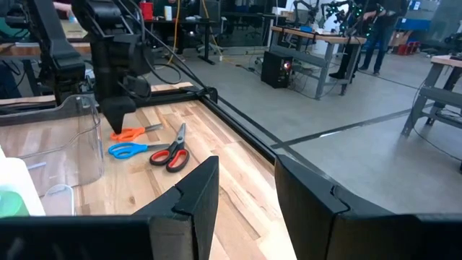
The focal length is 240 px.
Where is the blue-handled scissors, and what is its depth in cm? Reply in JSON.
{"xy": [123, 150], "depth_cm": 49.3}
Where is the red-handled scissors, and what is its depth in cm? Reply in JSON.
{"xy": [172, 155], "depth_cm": 48.3}
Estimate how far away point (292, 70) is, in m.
3.554
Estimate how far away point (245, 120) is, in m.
2.626
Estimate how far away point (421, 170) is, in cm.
203.2
